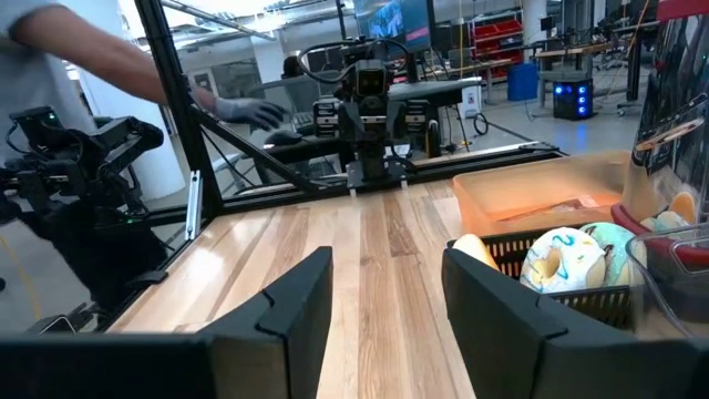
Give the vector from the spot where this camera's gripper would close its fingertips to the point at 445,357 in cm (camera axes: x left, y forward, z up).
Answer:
(-6.8, 20.4, -11.8)

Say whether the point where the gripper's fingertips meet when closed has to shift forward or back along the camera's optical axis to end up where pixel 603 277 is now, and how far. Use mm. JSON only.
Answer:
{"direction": "forward", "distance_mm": 181}

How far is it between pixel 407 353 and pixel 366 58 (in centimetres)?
46.7

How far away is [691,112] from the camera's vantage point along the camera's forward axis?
0.260m

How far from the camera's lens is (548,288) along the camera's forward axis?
1.004 ft

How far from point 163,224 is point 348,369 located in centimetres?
66.0

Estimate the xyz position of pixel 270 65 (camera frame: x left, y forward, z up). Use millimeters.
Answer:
(1129, 4778, 1807)

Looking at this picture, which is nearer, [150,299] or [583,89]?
[150,299]

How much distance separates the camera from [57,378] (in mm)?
36

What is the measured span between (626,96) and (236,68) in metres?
5.421

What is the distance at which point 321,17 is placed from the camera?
4628 millimetres

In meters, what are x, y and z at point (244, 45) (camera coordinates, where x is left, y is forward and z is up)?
(1.435, 4.611, 2.004)

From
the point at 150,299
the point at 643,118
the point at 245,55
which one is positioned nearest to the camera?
the point at 643,118

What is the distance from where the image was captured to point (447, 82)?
1.284 meters

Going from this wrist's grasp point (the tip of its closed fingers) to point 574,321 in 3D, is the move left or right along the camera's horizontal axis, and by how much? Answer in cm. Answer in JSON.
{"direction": "right", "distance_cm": 2.8}

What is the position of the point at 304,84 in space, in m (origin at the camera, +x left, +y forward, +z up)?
(0.294, 2.051, 0.667)

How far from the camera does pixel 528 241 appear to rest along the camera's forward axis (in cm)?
37.9

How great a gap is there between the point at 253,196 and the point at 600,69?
6275 millimetres

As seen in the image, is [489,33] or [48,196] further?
[489,33]

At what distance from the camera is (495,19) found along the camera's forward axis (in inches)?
198.61

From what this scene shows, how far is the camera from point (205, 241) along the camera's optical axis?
2.208 ft

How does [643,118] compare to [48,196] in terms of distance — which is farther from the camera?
[48,196]

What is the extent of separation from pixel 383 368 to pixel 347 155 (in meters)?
0.925

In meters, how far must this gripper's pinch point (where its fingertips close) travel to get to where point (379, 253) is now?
0.404

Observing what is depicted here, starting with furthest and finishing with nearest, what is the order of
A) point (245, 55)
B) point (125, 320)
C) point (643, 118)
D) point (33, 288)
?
point (245, 55), point (33, 288), point (125, 320), point (643, 118)

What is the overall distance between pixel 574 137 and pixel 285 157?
396.6 centimetres

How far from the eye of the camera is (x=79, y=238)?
2.515 feet
